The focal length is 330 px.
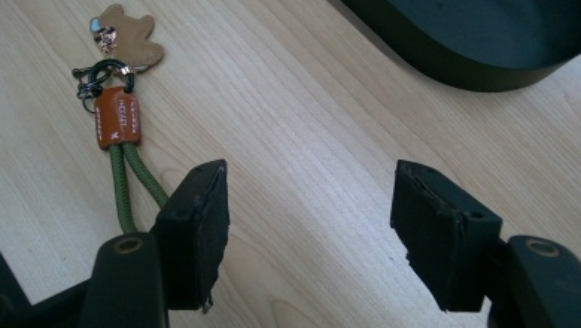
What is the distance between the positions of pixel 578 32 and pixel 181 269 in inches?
11.70

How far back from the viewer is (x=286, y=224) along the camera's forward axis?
0.19 metres

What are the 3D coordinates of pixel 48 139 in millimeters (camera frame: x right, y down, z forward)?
(-151, -15, 197)

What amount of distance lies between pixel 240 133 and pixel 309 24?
92 mm

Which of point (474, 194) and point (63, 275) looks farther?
point (474, 194)

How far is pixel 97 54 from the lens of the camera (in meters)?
0.21

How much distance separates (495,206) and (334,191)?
97 mm

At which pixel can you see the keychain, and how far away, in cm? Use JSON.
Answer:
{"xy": [116, 117], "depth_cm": 18.9}

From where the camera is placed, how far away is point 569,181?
0.663 feet

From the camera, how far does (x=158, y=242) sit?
2.72 inches

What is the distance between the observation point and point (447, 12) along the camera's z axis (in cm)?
23.0

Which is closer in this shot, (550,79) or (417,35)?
(417,35)

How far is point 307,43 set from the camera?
0.722ft

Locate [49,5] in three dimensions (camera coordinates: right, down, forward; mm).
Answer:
(-169, -111, 222)

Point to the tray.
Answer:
(472, 60)

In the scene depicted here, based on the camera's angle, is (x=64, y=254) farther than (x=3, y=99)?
No

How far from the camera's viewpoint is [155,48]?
0.21m

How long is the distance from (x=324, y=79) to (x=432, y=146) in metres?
0.08

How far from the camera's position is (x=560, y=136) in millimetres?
209
